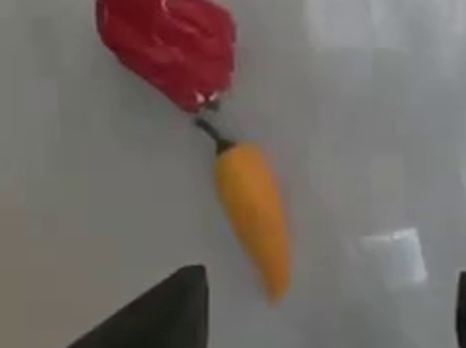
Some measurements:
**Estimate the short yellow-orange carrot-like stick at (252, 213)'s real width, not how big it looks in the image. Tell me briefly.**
I'd put it at 17mm.

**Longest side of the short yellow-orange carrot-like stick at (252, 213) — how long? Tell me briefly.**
That's around 51mm.

